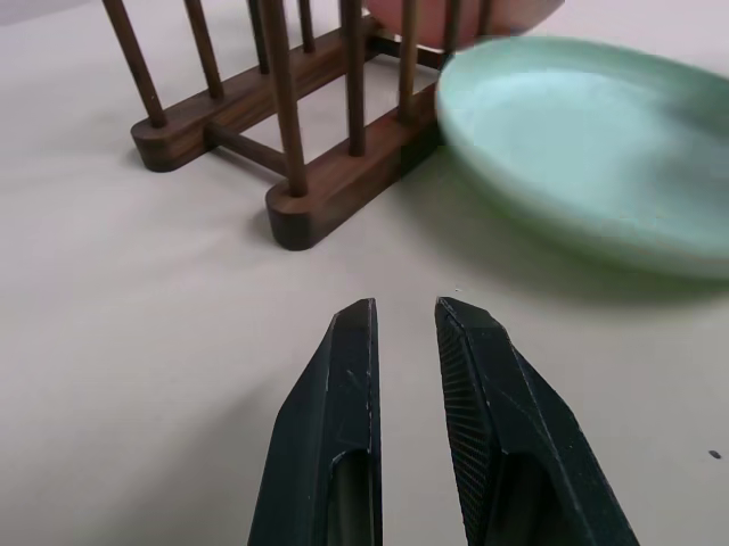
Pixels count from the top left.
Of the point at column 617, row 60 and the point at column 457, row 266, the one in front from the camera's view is the point at column 457, row 266.
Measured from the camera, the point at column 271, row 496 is 5.6 centimetres away.
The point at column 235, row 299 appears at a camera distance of 17.5 centimetres.
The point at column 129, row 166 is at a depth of 24.2 centimetres.
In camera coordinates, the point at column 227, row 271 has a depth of 18.6 centimetres.
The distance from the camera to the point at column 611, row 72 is 27.0 centimetres.
